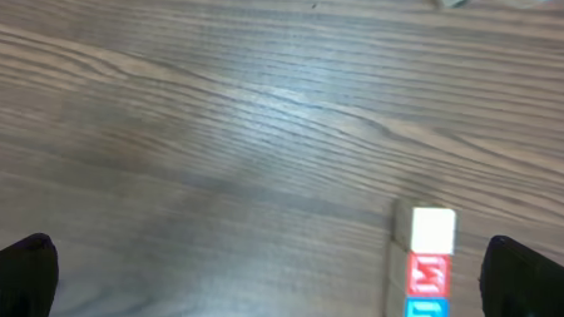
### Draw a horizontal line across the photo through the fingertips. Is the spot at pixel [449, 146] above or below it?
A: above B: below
A

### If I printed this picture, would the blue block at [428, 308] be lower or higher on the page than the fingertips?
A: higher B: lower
B

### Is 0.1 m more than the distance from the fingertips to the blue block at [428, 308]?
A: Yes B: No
B

